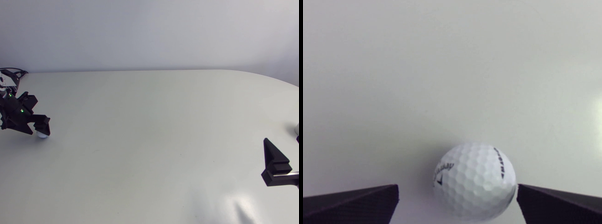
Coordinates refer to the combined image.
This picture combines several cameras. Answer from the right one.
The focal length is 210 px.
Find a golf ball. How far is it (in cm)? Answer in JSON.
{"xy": [474, 181], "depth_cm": 9.5}
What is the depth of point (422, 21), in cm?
13.1
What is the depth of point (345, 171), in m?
0.130
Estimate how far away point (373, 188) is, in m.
0.093
